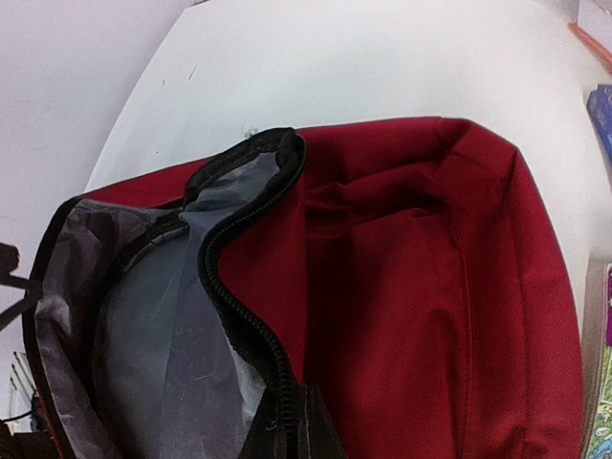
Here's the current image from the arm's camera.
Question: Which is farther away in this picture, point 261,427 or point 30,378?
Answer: point 30,378

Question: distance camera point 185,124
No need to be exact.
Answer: 37 centimeters

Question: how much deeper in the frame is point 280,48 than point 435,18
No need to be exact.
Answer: 8 centimeters

